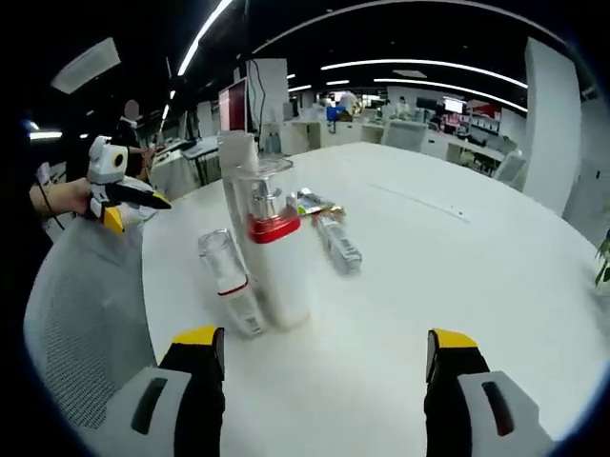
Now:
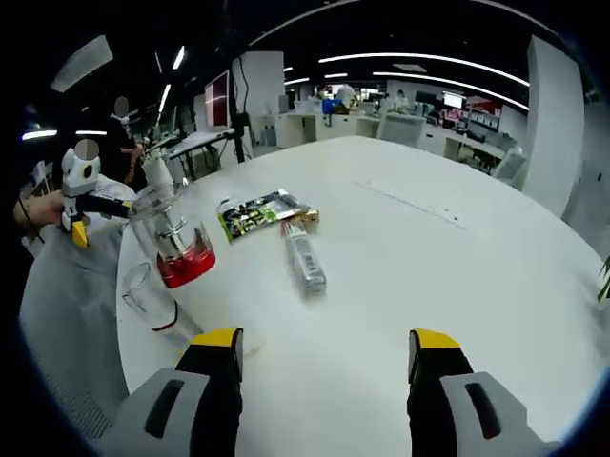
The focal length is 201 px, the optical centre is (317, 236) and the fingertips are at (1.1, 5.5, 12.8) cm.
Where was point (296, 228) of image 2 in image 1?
[328, 218]
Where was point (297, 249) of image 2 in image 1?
[333, 235]
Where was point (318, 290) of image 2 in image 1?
[355, 267]
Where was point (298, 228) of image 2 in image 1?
[330, 218]
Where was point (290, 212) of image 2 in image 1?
[317, 208]
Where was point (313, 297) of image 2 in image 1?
[350, 273]
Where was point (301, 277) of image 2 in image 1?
[339, 257]
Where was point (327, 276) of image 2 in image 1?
[362, 255]
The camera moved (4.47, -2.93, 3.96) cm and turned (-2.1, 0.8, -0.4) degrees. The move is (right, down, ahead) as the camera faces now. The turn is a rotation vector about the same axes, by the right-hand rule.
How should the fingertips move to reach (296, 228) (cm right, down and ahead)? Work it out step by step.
In image 1: (328, 218)
Lens distortion: small
Without the rotation = (328, 218) rotated by (2.1, -0.8, 0.4) degrees = (325, 211)
Parallax in x = 325 - 296 = 29 px
Pixels from centre = 325 - 317 = 8 px
Depth = (focal length * move right - pixels from centre * move ahead) / parallax = (201 * 4.47 - 8 * 3.96) / 29 = (898.47 - 31.68) / 29 = 866.79 / 29 = 29.9 cm
Right of the camera = (x - centre x) * depth / focal length = (296 - 317) * 29.9 / 201 = -3.1 cm
Down from the camera = (y - centre y) * depth / focal length = (228 - 236) * 29.9 / 201 = -1.2 cm
From the fingertips = (right, down, depth) - fingertips = (-3.1, -1.2, 29.9) - (1.1, 5.5, 12.8) = (-4.2, -6.7, 17.1) cm
Between the fingers? no
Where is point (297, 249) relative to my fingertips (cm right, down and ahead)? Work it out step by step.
In image 1: (333, 235)
Lens distortion: small
Without the rotation = (333, 235) rotated by (2.1, -0.8, 0.4) degrees = (330, 228)
Parallax in x = 330 - 297 = 33 px
Pixels from centre = 330 - 317 = 13 px
Depth = (focal length * move right - pixels from centre * move ahead) / parallax = (201 * 4.47 - 13 * 3.96) / 33 = (898.47 - 51.48) / 33 = 846.99 / 33 = 25.7 cm
Right of the camera = (x - centre x) * depth / focal length = (297 - 317) * 25.7 / 201 = -2.6 cm
Down from the camera = (y - centre y) * depth / focal length = (249 - 236) * 25.7 / 201 = 1.7 cm
From the fingertips = (right, down, depth) - fingertips = (-2.6, 1.7, 25.7) - (1.1, 5.5, 12.8) = (-3.7, -3.8, 12.9) cm
Between the fingers? no
